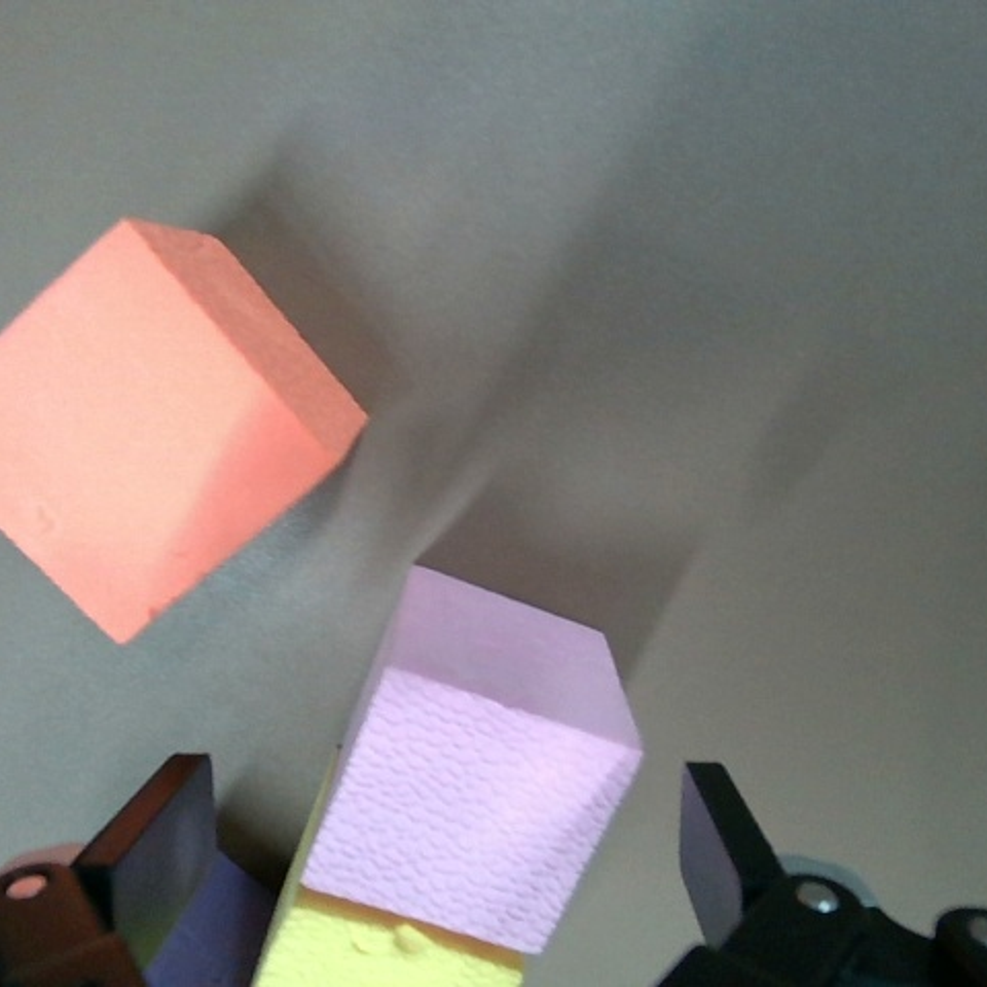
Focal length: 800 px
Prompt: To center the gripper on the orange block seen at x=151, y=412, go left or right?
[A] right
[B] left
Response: B

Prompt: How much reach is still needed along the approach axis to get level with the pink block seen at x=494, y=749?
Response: 7 millimeters

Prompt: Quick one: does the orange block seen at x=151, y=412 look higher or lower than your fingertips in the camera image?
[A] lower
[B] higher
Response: B

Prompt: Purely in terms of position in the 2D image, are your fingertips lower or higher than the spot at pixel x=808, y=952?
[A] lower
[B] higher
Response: B

